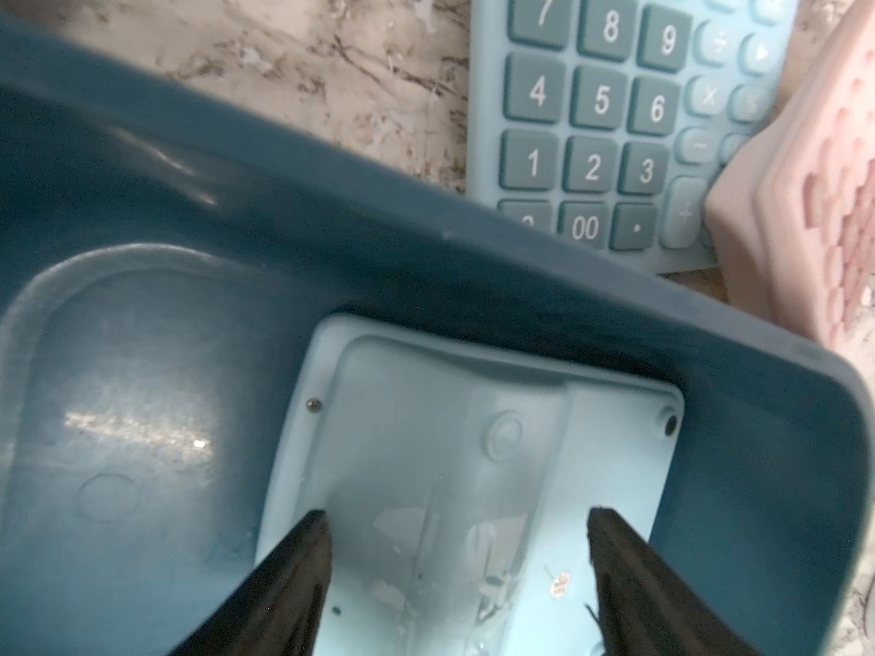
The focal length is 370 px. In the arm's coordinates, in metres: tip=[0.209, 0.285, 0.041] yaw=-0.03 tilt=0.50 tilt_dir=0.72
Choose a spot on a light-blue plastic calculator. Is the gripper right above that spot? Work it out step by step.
Light-blue plastic calculator: at (622, 94)
Where the gripper would land: (454, 535)
Offset right in the picture: about 0.055 m
Offset up in the picture: about 0.112 m
Picture right, in the arm's axes = (cos(yaw), sin(yaw)) = (cos(-0.03), sin(-0.03)) = (1.000, -0.030)
Picture up, in the arm's axes = (-sin(yaw), cos(yaw)) = (0.030, 1.000)
Move = offset right * picture right + offset up * picture up = 0.055 * (1.000, -0.030) + 0.112 * (0.030, 1.000) = (0.058, 0.110) m
Target = tip + move = (0.209, 0.285) + (0.058, 0.110) = (0.267, 0.395) m
Length of the move = sqrt(0.058^2 + 0.110^2) = 0.124 m
Lined up (within 0.02 m)? 0.124 >= 0.02, so no
